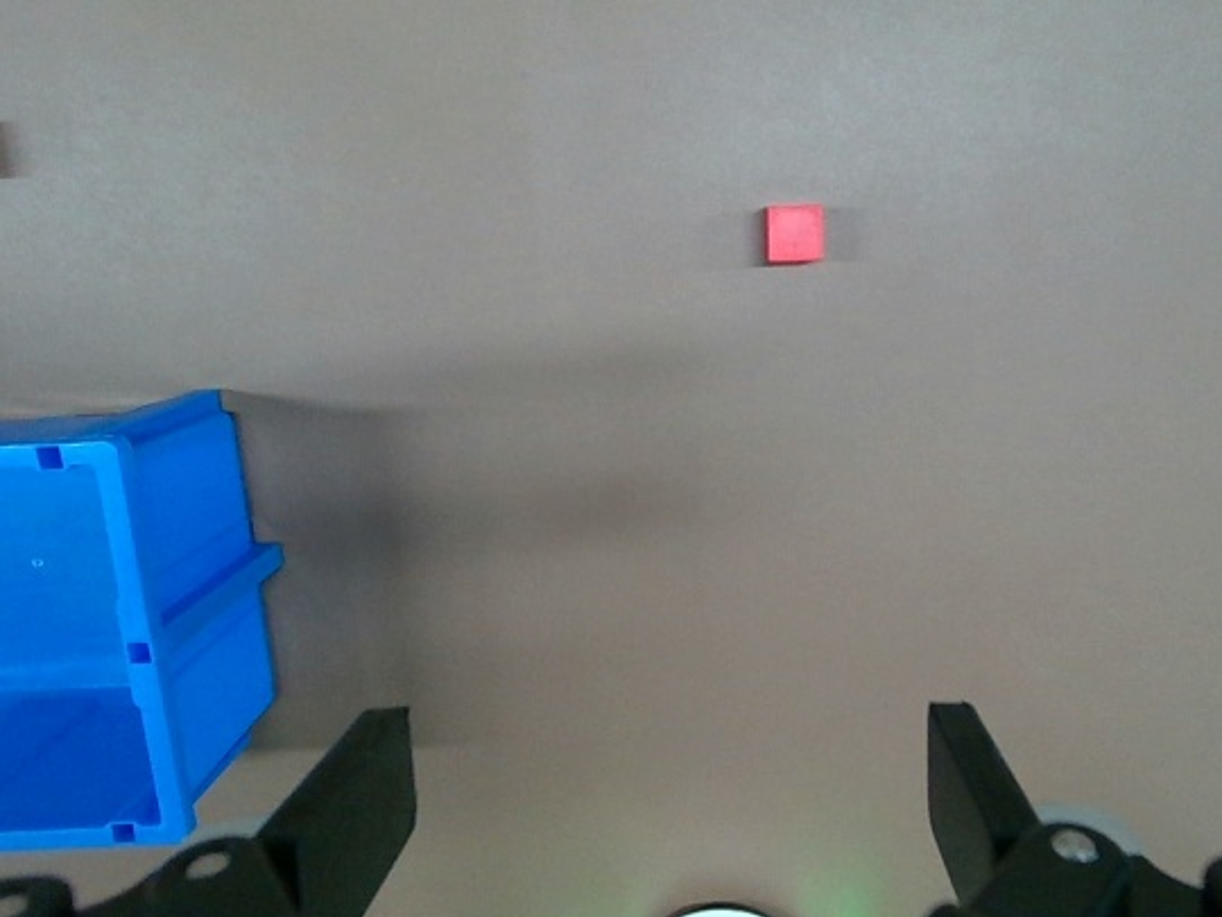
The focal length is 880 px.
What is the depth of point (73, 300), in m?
0.598
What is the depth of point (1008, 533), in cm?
63.6
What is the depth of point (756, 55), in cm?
56.8
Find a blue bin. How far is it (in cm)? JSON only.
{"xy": [132, 567], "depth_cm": 47.9}
